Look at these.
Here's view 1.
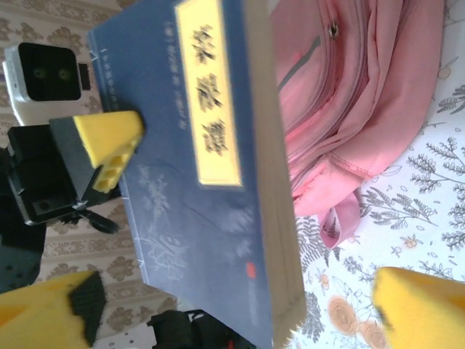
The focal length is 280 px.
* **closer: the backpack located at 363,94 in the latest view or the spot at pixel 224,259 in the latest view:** The spot at pixel 224,259 in the latest view.
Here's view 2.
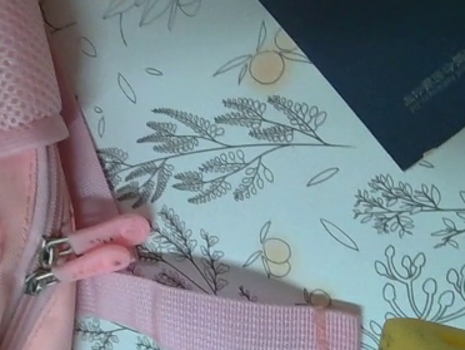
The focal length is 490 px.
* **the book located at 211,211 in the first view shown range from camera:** 151 mm.
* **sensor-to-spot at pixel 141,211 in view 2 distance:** 187 mm.
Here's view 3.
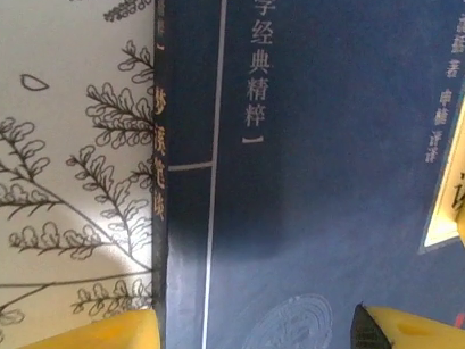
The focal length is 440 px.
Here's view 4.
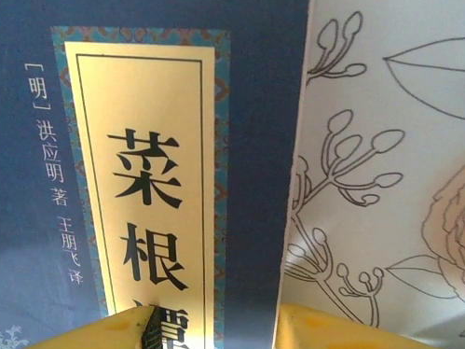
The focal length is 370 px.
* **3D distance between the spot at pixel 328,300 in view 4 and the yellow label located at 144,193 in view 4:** 53 mm.
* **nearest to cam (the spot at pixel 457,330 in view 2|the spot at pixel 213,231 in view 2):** The spot at pixel 457,330 in view 2.
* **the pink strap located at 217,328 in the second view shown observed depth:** 180 mm.
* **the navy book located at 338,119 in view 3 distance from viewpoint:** 98 mm.
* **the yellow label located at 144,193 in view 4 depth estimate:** 75 mm.
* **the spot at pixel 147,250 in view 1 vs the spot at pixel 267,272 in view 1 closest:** The spot at pixel 267,272 in view 1.
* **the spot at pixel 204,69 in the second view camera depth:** 167 mm.
